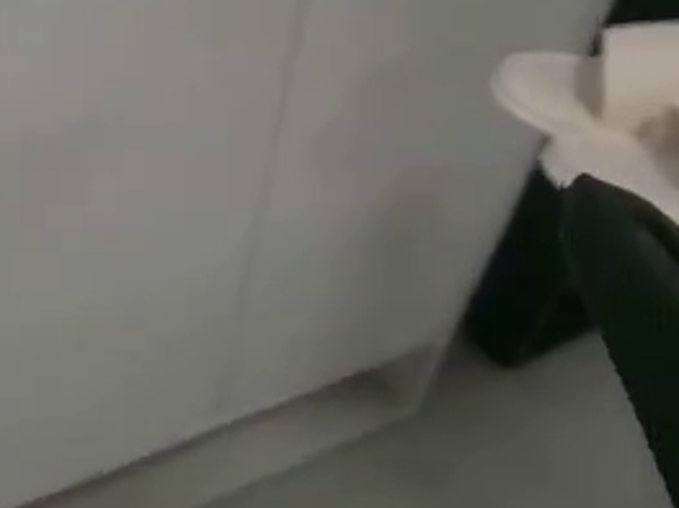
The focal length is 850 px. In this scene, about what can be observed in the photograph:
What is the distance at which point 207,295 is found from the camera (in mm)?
358

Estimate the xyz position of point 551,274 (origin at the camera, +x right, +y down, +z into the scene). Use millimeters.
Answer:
(144, 14, 637)

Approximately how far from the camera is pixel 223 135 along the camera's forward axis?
298mm

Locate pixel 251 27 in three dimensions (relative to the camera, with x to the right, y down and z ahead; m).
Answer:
(-0.029, -0.074, 0.273)

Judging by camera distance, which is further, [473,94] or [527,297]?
[527,297]

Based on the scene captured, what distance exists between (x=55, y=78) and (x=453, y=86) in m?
0.187

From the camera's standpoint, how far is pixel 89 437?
1.234ft

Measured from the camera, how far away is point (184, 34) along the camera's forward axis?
256 mm

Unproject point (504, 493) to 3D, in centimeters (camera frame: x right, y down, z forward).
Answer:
(12.2, 18.3, 68.9)

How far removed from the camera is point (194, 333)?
0.373 m

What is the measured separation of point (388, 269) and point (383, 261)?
12 mm

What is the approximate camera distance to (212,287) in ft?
1.174

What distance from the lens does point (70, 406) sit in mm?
349

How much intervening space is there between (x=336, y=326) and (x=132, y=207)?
0.609 feet

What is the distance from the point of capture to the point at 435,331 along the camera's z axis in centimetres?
54.3

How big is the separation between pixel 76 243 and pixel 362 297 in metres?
0.195

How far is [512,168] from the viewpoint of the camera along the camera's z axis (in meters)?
0.451

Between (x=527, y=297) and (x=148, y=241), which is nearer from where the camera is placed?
(x=148, y=241)

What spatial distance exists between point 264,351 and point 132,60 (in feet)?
0.683

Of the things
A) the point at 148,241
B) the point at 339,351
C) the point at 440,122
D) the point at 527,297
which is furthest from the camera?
the point at 527,297

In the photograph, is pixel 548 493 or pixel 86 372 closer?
pixel 86 372

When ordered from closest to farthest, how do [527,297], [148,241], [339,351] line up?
[148,241], [339,351], [527,297]

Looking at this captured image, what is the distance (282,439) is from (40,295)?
282 mm
